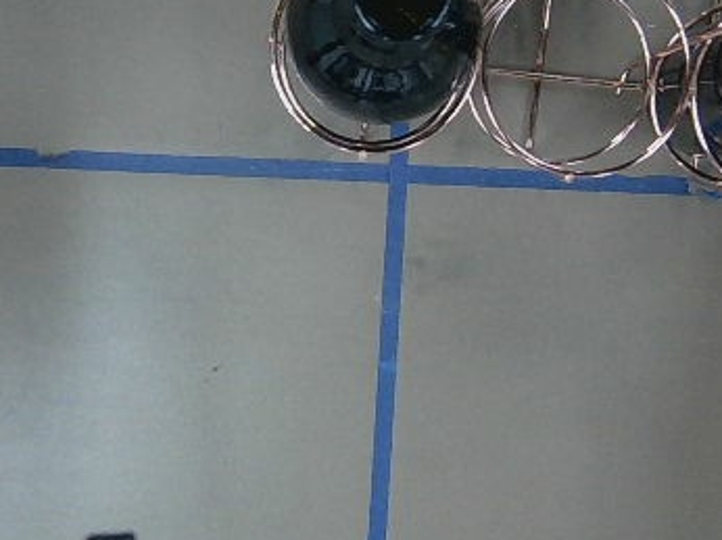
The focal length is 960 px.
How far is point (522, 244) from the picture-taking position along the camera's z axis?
0.514 meters

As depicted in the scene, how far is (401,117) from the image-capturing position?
0.349 meters

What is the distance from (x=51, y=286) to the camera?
519mm

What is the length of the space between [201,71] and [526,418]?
255 mm

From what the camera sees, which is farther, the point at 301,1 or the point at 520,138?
the point at 520,138

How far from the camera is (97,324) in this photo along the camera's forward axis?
52.2 cm

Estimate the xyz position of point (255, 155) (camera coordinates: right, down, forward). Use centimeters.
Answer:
(-5.6, -6.1, 50.6)

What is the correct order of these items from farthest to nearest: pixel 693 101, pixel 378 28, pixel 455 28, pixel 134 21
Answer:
pixel 134 21 > pixel 693 101 > pixel 455 28 > pixel 378 28

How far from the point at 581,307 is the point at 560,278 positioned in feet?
0.064

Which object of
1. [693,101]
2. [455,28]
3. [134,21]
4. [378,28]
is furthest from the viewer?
[134,21]

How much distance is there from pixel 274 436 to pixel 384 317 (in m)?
0.089

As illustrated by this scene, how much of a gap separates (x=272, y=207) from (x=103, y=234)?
0.299 ft

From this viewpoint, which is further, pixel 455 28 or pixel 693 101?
pixel 693 101

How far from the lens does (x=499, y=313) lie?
52.1 centimetres

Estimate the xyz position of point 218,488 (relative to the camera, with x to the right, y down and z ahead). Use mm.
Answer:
(-78, 119, 539)

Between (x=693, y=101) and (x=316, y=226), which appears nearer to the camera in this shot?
(x=693, y=101)

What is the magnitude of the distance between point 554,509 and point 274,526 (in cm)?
15.3

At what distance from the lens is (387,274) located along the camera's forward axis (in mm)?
517

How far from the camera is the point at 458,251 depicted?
0.515m

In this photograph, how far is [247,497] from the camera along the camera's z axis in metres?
0.540

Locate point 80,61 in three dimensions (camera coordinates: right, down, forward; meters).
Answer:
(-0.147, -0.109, 0.498)

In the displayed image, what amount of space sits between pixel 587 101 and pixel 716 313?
0.134 metres

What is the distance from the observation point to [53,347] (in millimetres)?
525
